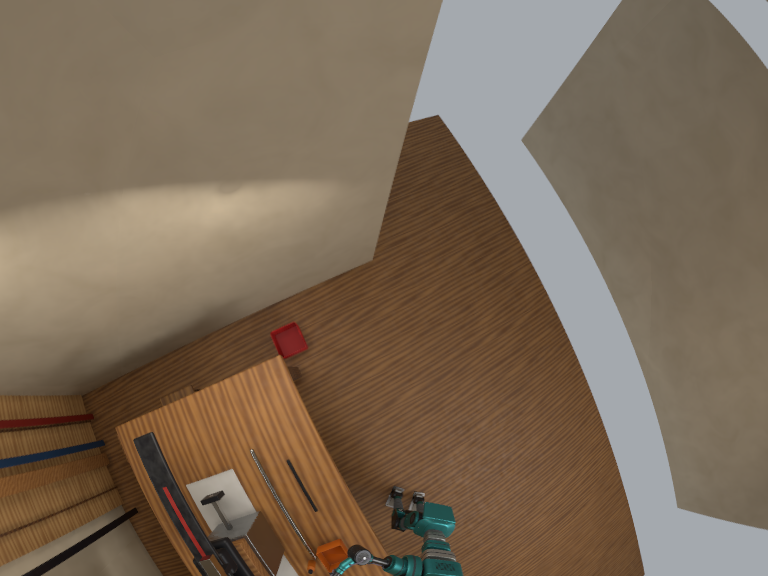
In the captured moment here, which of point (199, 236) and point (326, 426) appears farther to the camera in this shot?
point (326, 426)

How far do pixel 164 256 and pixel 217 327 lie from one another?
145.4 cm

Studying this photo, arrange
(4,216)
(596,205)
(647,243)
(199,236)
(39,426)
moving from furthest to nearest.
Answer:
1. (596,205)
2. (647,243)
3. (39,426)
4. (199,236)
5. (4,216)

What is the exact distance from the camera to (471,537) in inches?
94.63

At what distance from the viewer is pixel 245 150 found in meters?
0.953

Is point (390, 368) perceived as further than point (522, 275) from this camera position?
No

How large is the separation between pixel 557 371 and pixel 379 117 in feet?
9.092

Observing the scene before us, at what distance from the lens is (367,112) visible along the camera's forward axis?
3.482ft

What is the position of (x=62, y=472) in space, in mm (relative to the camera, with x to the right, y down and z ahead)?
(-2412, 1384, 1457)

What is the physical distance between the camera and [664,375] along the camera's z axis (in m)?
2.648

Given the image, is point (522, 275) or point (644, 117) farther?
point (522, 275)

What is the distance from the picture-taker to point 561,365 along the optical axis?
2872mm

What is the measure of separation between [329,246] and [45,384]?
2462mm

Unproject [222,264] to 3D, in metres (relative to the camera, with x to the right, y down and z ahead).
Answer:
(-0.824, -0.120, 1.603)

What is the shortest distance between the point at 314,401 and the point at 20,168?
2457 millimetres

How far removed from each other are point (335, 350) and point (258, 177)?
1.808 meters

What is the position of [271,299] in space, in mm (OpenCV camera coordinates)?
(-883, 90, 2575)

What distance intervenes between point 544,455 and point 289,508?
7.506ft

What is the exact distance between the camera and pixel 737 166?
1.328 meters

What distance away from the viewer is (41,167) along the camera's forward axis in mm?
506

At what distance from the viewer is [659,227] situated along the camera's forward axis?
224.4 cm

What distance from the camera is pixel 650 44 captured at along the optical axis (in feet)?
4.922

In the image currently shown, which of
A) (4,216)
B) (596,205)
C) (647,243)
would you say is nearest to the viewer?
(4,216)
